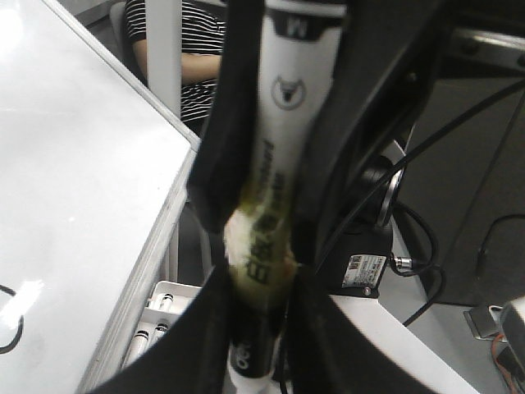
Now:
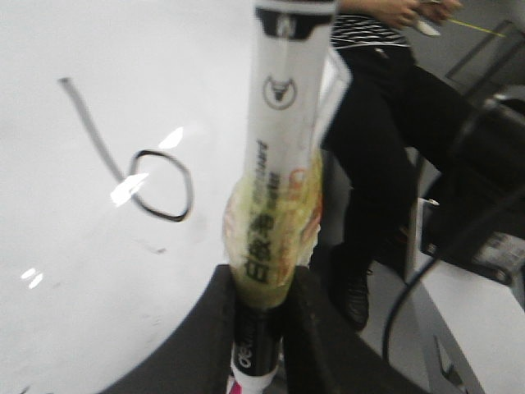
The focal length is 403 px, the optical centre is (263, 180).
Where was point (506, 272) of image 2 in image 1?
[371, 287]
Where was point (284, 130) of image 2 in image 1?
moved
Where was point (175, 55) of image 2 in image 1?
out of view
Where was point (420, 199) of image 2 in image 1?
hidden
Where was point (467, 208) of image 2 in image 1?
[323, 240]
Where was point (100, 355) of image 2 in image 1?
out of view
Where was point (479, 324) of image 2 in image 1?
hidden
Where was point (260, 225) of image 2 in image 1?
moved
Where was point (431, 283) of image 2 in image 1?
hidden
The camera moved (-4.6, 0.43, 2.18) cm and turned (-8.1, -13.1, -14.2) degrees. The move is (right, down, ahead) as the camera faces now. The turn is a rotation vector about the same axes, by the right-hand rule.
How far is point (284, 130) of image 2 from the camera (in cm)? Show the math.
Same point in image 1: it moved, so can't triangulate
Estimated depth ≈ 8.0 cm
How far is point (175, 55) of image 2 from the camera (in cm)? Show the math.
Same point in image 1: out of view, so can't triangulate
Estimated depth ≈ 26.4 cm
